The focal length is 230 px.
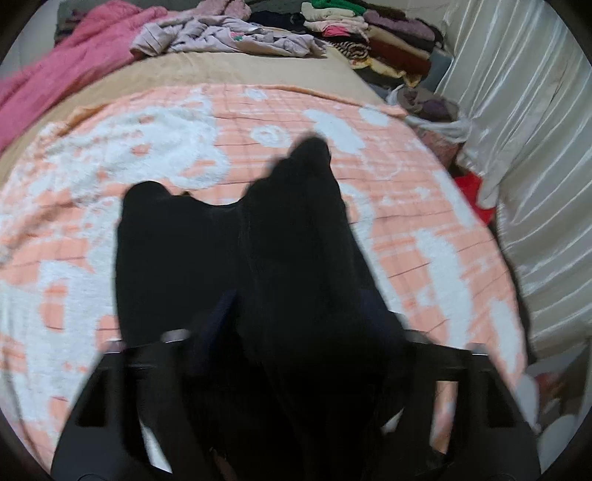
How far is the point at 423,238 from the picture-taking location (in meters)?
0.282

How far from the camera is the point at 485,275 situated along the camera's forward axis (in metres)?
0.282

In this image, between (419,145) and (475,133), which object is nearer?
(419,145)

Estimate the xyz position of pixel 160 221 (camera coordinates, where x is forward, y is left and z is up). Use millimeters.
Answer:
(183, 124, 13)

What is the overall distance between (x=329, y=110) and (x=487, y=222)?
127.8 cm

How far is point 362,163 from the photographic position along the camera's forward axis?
337 millimetres

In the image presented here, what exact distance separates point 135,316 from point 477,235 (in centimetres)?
51.1

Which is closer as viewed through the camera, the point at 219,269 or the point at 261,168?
the point at 219,269

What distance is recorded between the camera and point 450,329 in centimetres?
21.6

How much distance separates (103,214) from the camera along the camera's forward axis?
18.8 centimetres

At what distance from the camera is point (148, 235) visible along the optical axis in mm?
175

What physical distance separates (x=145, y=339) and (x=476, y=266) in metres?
0.439

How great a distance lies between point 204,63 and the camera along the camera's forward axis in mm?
468

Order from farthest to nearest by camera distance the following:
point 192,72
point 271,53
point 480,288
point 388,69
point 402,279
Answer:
point 388,69 → point 271,53 → point 192,72 → point 480,288 → point 402,279

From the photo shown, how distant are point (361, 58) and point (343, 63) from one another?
556 millimetres

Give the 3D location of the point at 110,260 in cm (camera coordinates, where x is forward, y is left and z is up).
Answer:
(17.0, 18.4, -2.4)

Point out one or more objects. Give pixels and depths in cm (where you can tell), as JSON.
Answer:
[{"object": "black garment", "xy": [178, 259], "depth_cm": 17.4}, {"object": "white curtain", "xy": [525, 148]}, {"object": "pink duvet", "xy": [55, 89]}, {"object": "orange-and-white blanket", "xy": [111, 155], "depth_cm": 22.4}]

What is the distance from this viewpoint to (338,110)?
1.438ft
